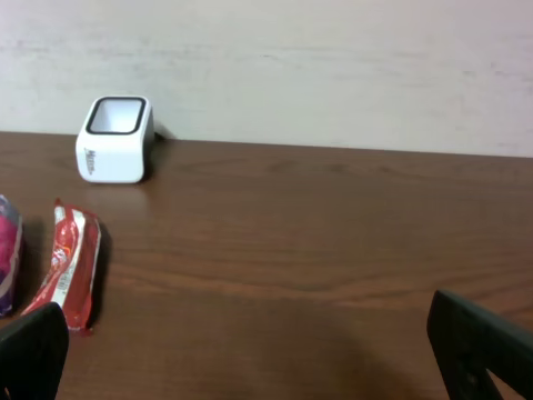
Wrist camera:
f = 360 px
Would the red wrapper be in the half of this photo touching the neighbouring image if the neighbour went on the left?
yes

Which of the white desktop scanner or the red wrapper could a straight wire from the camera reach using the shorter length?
the red wrapper

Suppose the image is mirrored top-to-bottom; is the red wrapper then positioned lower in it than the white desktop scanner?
no

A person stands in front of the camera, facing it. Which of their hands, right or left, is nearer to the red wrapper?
right

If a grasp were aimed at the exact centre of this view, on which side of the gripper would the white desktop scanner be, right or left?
left

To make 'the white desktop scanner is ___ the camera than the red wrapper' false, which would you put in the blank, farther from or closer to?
closer to

